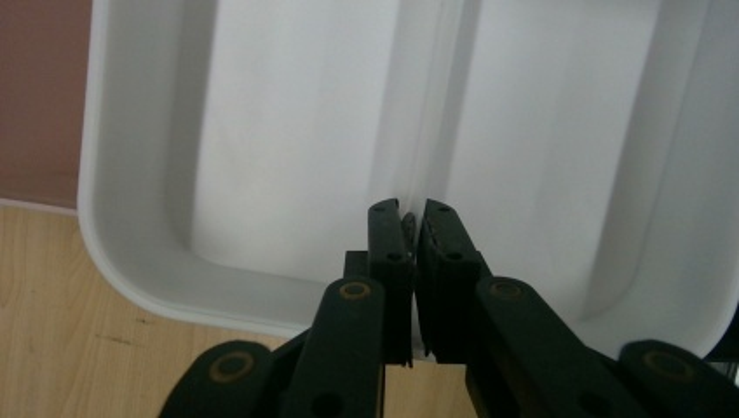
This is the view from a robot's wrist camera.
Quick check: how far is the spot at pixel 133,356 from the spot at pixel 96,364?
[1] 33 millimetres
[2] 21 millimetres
1
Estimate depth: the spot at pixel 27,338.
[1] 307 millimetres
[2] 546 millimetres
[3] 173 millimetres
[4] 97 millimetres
1
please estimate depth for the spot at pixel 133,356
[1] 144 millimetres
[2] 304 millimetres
2
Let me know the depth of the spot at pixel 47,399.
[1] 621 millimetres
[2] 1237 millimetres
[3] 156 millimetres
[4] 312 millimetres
4
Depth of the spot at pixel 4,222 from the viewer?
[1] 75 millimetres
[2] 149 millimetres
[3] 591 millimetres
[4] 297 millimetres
4
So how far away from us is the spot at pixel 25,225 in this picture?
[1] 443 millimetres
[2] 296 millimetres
2
